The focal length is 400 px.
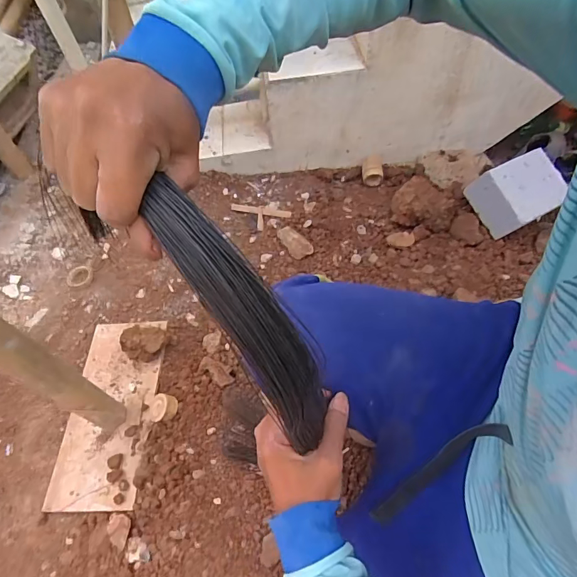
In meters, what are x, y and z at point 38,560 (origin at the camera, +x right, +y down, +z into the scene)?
(-0.440, 0.479, 0.711)

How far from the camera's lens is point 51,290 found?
105.3 centimetres

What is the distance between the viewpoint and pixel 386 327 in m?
0.440

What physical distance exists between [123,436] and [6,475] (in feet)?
0.760

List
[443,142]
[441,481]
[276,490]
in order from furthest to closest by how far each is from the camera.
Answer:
[443,142] > [441,481] > [276,490]

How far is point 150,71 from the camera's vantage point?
0.226 meters

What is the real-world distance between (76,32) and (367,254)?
4.638ft

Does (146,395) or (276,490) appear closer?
(276,490)

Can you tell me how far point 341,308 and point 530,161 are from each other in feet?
2.598

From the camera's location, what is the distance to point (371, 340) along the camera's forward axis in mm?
434

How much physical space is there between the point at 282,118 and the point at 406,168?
399mm

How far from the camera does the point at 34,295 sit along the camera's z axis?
3.443 feet

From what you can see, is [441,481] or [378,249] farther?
[378,249]

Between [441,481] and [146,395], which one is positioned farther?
[146,395]

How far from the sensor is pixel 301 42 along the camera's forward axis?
29.4cm

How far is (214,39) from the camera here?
0.248 m

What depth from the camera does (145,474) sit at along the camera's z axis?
0.766m

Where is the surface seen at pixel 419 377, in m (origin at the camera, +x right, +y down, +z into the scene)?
(0.145, 0.098, 0.446)

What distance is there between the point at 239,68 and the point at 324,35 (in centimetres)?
8.3

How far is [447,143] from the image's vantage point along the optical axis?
1.140 metres

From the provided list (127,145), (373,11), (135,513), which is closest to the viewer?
(127,145)

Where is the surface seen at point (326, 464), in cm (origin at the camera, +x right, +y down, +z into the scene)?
(3.4, 15.6, 35.7)

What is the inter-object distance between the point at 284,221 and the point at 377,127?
0.359m
